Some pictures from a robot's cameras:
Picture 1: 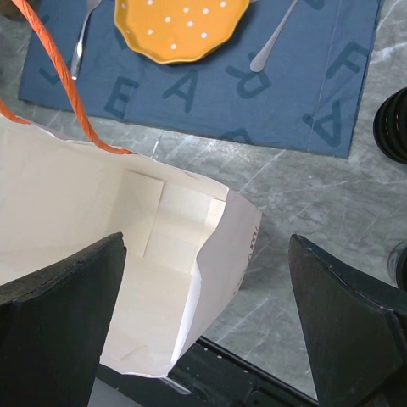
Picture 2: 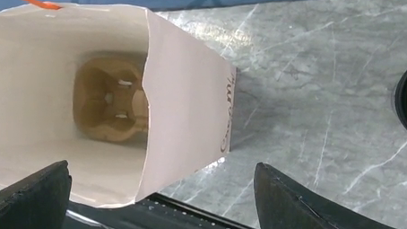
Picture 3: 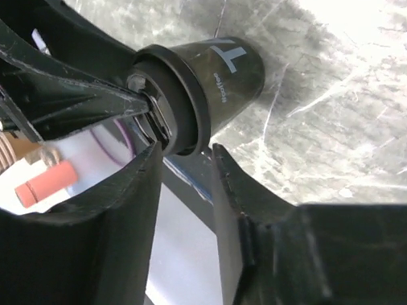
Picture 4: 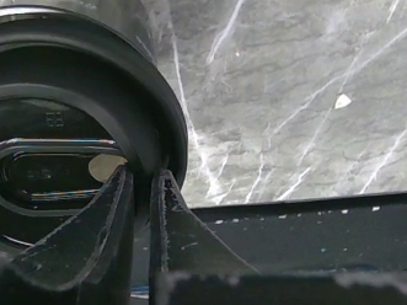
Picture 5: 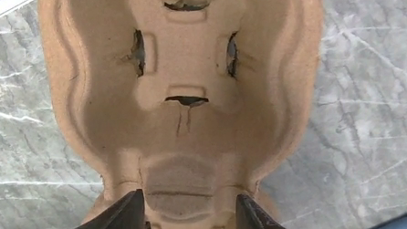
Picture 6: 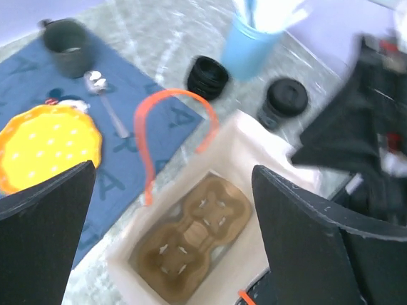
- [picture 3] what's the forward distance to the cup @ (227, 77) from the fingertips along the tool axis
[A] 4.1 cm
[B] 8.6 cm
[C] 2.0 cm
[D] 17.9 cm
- B
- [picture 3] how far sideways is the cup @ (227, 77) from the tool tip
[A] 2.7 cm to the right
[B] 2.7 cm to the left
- A
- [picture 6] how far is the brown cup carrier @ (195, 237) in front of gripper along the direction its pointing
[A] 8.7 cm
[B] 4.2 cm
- A
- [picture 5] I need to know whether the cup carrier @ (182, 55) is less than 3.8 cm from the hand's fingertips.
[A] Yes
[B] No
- B
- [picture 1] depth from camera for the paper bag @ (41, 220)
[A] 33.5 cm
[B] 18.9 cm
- A
